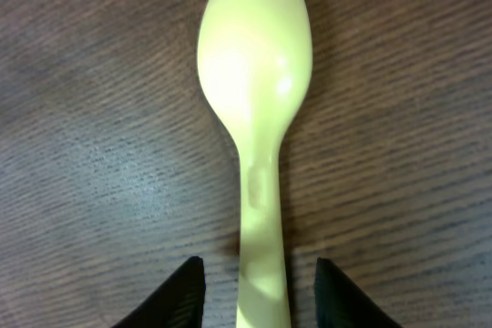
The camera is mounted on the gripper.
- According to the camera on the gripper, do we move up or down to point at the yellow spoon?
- up
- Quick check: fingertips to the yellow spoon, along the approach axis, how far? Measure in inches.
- approx. 0.6 inches
